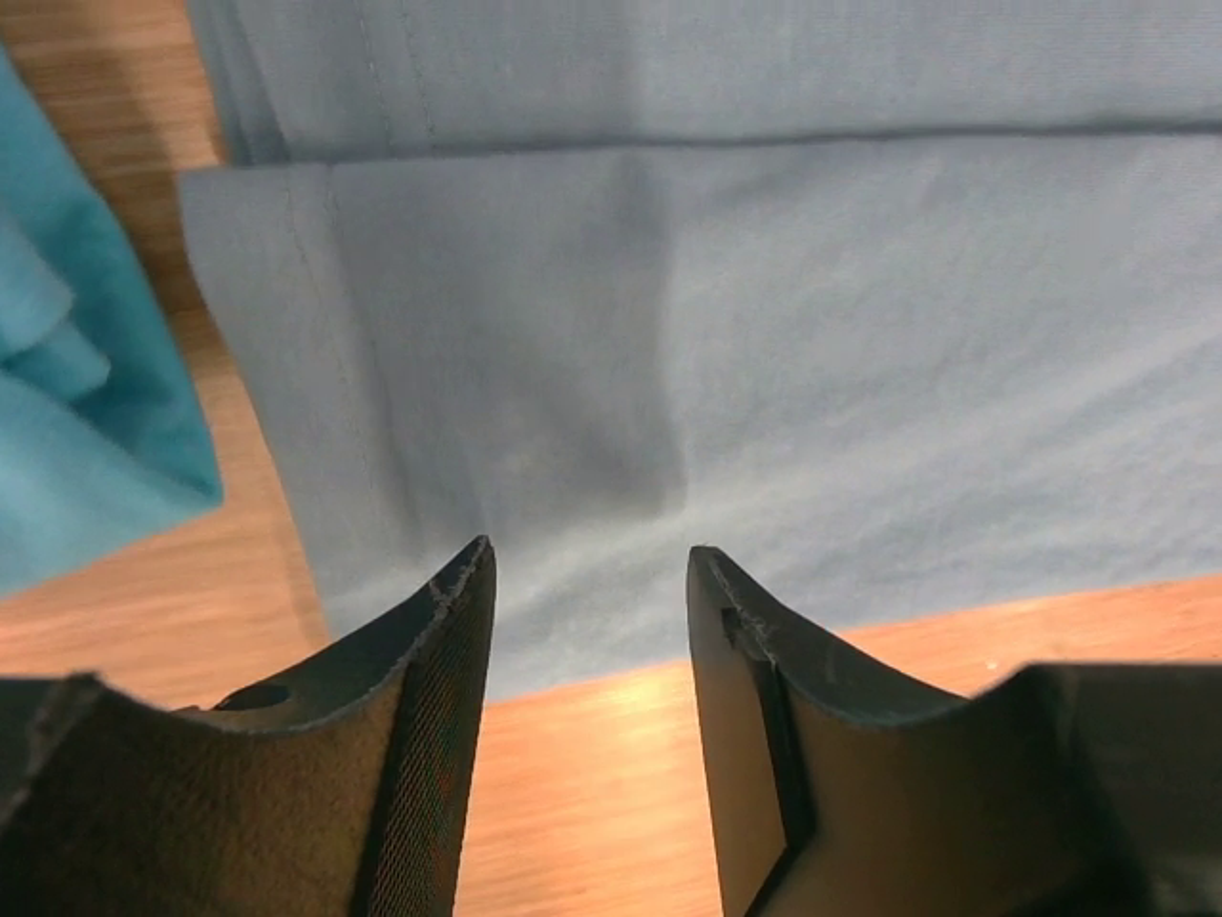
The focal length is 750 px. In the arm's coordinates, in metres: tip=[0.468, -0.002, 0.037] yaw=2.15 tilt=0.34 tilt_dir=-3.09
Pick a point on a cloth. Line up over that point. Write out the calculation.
Cloth: at (107, 459)
Where the gripper would land: (578, 488)
Error right in the image ≈ -0.072 m
Error up in the image ≈ 0.040 m
Image right, in the arm's axes = (cos(yaw), sin(yaw)) = (cos(2.15), sin(2.15)) = (-0.547, 0.837)
Image up, in the arm's axes = (-sin(yaw), cos(yaw)) = (-0.837, -0.547)
Move = error right · image right + error up · image up = -0.072 · (-0.547, 0.837) + 0.040 · (-0.837, -0.547) = (0.006, -0.082) m
Goal = tip + move = (0.468, -0.002) + (0.006, -0.082) = (0.474, -0.084) m
Distance to move = √(0.006² + (-0.082)²) = 0.082 m
Lined up before the move (within 0.02 m)? 0.082 ≥ 0.02, so no
